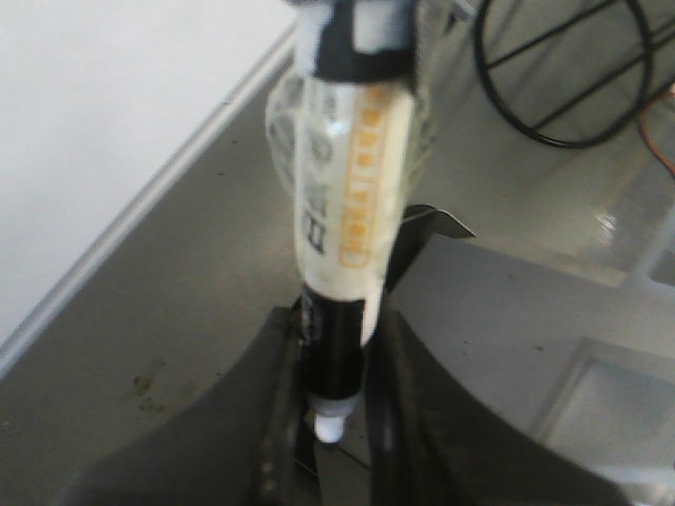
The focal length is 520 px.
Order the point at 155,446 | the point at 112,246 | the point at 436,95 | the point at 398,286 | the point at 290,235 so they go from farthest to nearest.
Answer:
the point at 436,95, the point at 290,235, the point at 398,286, the point at 112,246, the point at 155,446

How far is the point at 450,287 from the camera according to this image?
0.774 m

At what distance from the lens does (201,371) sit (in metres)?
0.950

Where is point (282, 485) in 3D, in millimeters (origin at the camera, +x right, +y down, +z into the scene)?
(-8, 34, 70)

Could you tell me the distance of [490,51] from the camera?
1.181m

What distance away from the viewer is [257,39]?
33.8cm

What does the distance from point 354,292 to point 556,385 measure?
52.3 centimetres

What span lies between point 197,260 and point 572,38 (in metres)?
1.002

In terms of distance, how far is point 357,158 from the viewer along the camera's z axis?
7.5 centimetres

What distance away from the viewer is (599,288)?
580 millimetres

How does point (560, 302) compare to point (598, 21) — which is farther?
point (598, 21)

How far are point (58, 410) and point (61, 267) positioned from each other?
717 millimetres

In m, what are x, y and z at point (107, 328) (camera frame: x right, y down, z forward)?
(-0.406, 0.173, 0.914)

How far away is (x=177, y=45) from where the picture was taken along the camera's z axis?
0.287 metres

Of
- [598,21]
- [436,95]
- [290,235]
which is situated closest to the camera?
[290,235]

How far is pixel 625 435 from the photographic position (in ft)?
1.400

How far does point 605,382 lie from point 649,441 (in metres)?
0.138

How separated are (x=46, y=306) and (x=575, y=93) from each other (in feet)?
4.046

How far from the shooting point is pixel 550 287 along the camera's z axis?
2.080ft

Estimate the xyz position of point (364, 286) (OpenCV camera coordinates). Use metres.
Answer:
(0.005, 0.010, 0.092)

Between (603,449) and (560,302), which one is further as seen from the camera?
(560,302)

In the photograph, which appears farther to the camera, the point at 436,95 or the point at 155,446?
the point at 436,95
